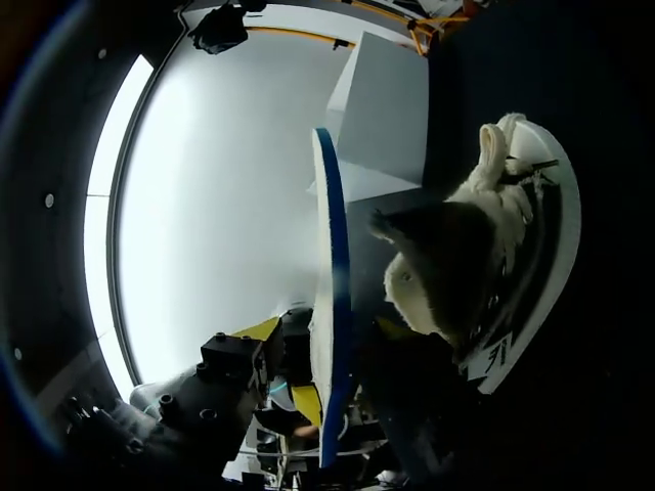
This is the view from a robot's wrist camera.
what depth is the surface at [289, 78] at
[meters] 1.29 m.
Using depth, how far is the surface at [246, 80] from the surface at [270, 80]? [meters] 0.20 m.
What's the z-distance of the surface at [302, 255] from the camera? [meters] 1.59 m.
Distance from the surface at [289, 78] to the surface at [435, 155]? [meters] 1.59 m.
